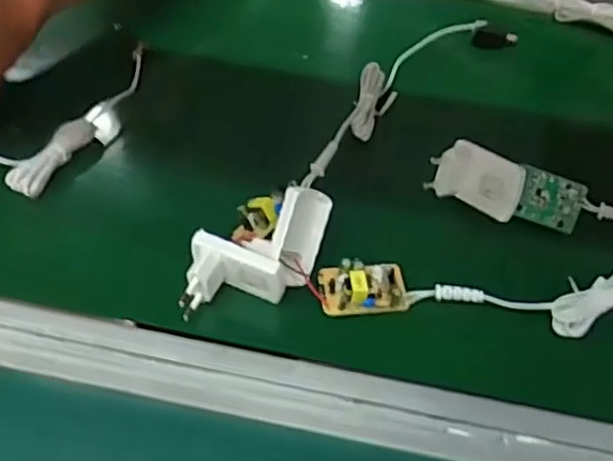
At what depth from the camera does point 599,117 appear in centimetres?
62.6

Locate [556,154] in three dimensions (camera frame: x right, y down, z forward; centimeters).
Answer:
(25.4, -7.7, 66.3)

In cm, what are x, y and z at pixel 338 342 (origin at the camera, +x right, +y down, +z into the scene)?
(3.4, 11.8, 69.6)

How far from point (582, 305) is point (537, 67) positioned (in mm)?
317

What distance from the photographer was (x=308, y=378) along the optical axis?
1.285ft

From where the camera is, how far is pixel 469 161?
460 mm

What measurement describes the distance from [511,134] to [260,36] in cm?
29.0

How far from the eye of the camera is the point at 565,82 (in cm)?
63.8

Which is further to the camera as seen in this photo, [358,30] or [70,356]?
[358,30]

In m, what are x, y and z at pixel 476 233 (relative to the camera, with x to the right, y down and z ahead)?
(0.135, 0.002, 0.519)

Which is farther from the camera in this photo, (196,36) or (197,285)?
(196,36)

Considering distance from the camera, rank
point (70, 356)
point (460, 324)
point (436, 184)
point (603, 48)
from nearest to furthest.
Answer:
point (70, 356) → point (436, 184) → point (603, 48) → point (460, 324)

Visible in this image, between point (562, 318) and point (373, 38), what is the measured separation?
413 mm

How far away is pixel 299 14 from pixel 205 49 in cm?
10.9

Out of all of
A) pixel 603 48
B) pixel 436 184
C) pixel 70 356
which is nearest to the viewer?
pixel 70 356

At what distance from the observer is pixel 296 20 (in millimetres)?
724

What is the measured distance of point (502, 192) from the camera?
0.446 metres

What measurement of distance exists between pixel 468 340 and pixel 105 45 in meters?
0.456

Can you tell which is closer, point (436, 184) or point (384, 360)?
point (436, 184)

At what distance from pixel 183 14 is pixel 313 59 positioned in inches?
5.73

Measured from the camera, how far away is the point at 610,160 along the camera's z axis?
62.7 centimetres

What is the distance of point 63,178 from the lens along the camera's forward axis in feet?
1.610

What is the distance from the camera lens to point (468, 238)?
524 millimetres
